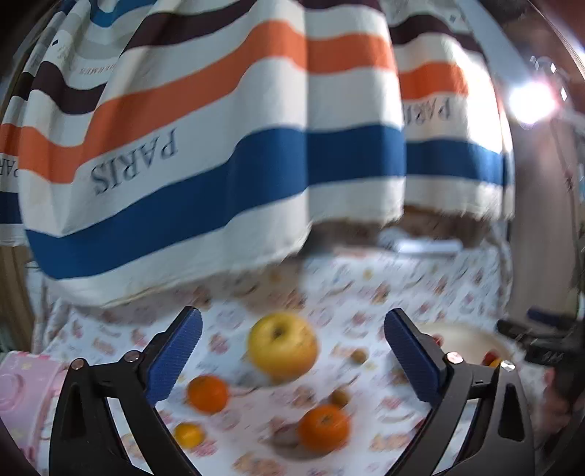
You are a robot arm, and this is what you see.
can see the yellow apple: 1.
